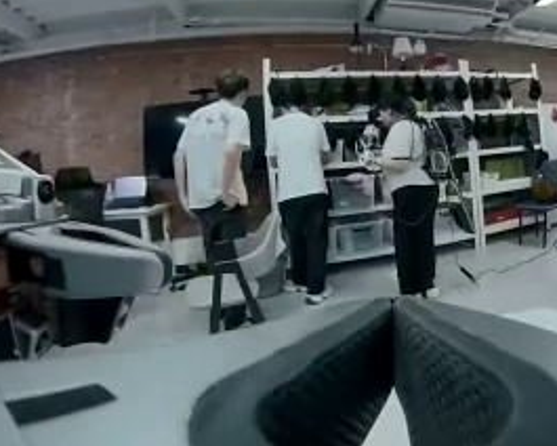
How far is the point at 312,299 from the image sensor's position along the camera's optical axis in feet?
8.605

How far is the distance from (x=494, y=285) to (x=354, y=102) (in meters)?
2.057

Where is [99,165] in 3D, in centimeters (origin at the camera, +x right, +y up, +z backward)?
(-209.7, 57.1, -372.6)

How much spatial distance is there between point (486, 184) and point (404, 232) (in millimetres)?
1594

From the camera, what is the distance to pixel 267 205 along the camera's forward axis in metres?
3.391

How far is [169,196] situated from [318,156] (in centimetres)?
180.2

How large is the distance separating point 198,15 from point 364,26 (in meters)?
1.942

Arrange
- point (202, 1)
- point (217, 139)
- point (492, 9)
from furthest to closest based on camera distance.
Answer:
point (202, 1), point (492, 9), point (217, 139)

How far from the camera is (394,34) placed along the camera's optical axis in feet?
10.290

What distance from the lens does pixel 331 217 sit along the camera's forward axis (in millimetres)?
3070

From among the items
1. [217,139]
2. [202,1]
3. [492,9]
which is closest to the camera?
[217,139]

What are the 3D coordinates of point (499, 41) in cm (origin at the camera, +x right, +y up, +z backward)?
(283.6, 238.3, -303.0)

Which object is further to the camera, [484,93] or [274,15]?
[274,15]

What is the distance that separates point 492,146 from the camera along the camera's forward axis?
282.9 centimetres

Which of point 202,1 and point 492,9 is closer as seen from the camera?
point 492,9

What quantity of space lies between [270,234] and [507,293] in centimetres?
174.0

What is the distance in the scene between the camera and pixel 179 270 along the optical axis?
3.606 meters

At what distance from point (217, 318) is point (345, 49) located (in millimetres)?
3040

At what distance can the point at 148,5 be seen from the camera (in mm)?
3189

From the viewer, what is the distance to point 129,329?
8.434 ft

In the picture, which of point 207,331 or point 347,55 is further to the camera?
point 347,55

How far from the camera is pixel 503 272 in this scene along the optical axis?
7.405 ft

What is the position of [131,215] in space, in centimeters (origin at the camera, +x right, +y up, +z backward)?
(-137.3, 3.0, -309.8)
